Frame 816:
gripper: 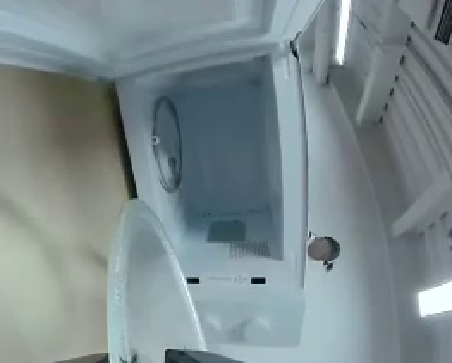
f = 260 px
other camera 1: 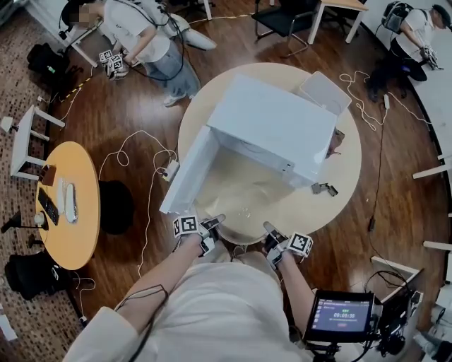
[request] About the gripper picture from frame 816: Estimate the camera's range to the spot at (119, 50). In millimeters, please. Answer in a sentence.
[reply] I'd say 247 mm.
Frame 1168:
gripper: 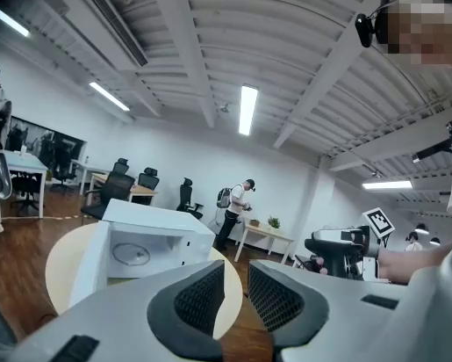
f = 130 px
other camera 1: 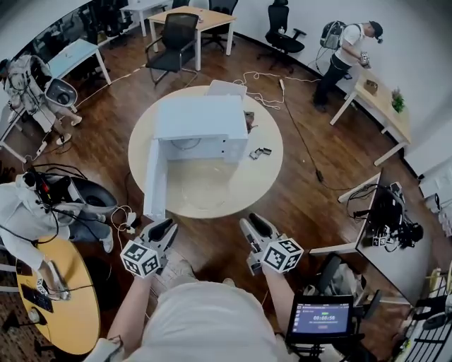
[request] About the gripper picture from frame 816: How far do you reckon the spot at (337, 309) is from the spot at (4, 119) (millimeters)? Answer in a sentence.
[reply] It comes to 3218 mm.
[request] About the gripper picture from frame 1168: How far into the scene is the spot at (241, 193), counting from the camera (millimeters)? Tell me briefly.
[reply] 2424 mm or so.
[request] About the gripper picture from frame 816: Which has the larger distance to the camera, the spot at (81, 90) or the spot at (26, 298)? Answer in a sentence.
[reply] That's the spot at (81, 90).
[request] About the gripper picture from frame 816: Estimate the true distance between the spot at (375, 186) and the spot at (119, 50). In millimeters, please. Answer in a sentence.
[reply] I'd say 3711 mm.
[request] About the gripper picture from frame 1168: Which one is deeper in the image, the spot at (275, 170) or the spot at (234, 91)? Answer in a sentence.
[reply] My answer is the spot at (275, 170).
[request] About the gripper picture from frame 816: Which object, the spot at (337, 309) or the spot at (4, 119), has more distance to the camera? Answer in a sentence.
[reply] That would be the spot at (337, 309).
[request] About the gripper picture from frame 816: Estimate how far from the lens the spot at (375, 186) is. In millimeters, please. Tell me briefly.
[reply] Depth: 3349 mm.
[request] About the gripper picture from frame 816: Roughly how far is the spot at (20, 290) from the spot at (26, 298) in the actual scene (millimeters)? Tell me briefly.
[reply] Around 11 mm.
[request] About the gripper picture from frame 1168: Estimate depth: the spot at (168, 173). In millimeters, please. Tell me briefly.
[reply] About 3368 mm from the camera.
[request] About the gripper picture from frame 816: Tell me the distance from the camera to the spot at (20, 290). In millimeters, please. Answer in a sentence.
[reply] I'd estimate 150 mm.
